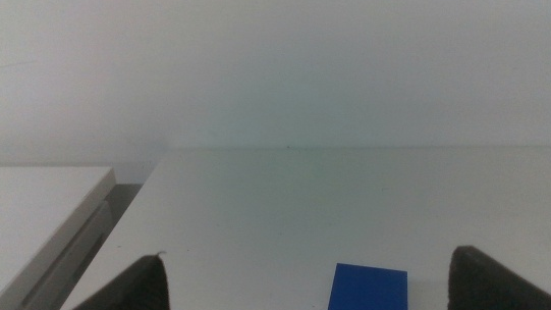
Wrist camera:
**Which is closer: the pale flat slab at (29, 217), the surface at (154, 74)?**
The pale flat slab at (29, 217).

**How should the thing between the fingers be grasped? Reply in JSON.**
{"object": "blue block", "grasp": "close the fingers on opposite sides", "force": "gentle but firm"}

**whats closer to the camera the surface at (115, 175) or the surface at (524, 237)**
The surface at (524, 237).

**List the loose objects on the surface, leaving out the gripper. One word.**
Block

**Compute the depth of the surface at (201, 75) in camera coordinates.**
60.7 centimetres.

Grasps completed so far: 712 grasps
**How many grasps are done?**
So far, 712 grasps have been completed.

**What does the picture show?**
A blue block sits on a pale flat surface against a plain whitish wall, with dark gripper fingers at the lower edges.

